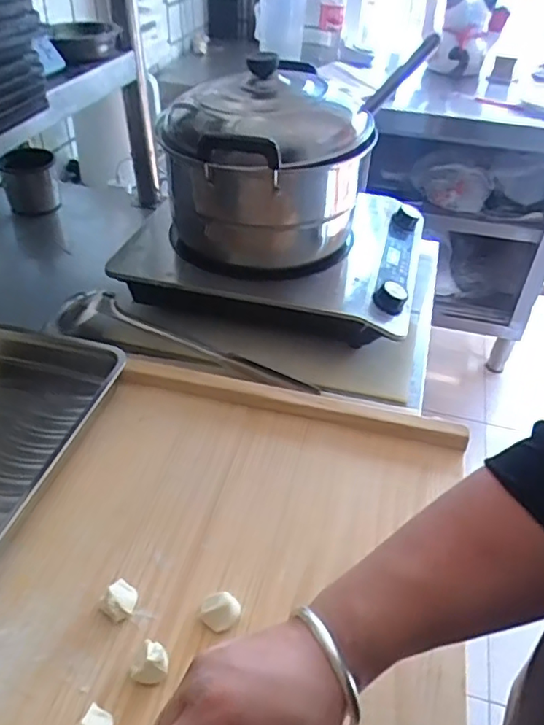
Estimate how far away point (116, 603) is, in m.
0.431
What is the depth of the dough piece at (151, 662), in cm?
40.7
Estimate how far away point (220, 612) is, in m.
0.430
